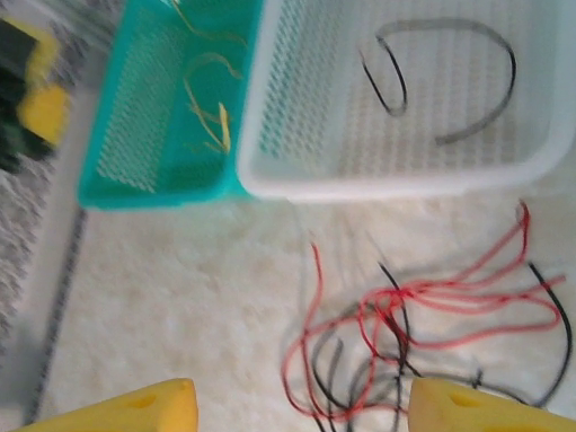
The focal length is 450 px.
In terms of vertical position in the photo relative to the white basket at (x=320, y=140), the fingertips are further down.
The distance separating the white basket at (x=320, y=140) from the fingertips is 0.394 meters.
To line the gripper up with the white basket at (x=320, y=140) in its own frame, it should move 0.023 meters to the right and 0.043 meters down.
